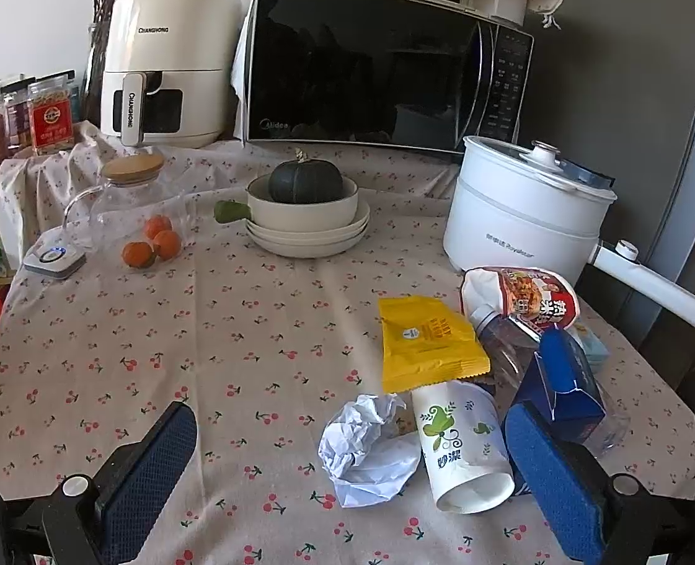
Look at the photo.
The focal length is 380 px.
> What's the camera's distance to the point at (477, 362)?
0.249 metres, roughly.
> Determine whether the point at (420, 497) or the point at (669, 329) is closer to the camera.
Should be the point at (420, 497).
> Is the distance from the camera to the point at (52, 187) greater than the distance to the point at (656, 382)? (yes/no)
yes
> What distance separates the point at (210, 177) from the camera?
Depth: 0.566 metres.
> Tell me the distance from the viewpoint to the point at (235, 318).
That's 0.383 metres.
